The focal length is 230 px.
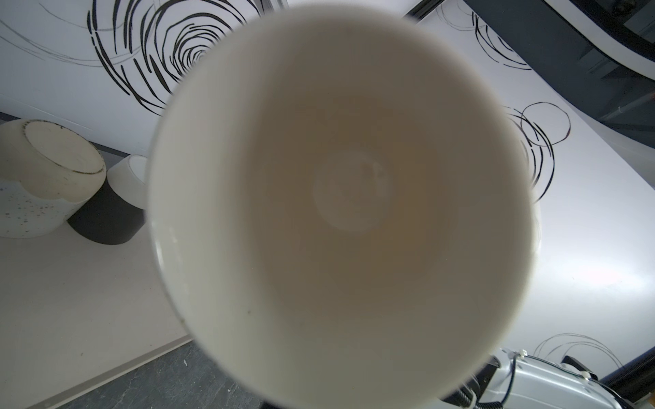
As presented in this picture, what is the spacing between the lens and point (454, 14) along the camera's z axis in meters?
0.695

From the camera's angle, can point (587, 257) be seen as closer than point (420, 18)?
Yes

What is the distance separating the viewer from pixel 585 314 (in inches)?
22.44

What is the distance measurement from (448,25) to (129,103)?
0.857m

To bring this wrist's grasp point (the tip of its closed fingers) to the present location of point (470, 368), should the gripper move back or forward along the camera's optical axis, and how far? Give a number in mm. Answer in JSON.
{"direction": "back", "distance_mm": 33}

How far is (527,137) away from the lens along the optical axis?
0.628 meters

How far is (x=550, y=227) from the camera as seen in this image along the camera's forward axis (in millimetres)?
599

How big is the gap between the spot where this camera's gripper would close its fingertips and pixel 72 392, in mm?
287

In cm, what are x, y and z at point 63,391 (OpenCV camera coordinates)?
(-24.0, 15.7, 20.9)

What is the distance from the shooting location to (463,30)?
68.6cm

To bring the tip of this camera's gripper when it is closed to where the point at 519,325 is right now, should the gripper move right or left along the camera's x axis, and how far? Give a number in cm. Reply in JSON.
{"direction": "right", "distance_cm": 50.0}

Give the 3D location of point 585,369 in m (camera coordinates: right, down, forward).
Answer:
(0.341, 0.197, 0.299)

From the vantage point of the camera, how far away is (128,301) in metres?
0.304

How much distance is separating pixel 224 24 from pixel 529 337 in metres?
0.962

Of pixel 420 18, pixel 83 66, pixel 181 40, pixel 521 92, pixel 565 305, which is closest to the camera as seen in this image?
pixel 83 66

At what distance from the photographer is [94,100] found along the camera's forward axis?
394 millimetres

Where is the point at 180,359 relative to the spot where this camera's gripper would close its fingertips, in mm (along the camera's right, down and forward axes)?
(-200, 145, 223)

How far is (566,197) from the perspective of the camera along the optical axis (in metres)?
0.599

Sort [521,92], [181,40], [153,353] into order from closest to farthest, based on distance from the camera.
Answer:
1. [153,353]
2. [181,40]
3. [521,92]

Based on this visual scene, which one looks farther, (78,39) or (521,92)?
(521,92)

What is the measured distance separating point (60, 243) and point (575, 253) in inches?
39.71

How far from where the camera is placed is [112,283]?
300mm

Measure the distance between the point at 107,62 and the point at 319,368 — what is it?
53.0 centimetres

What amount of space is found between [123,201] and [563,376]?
0.590 meters

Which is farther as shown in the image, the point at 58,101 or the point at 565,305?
the point at 565,305

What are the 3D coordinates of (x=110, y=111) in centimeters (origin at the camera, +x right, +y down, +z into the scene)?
(-39.7, -16.7, 42.2)

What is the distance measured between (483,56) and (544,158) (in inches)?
12.63
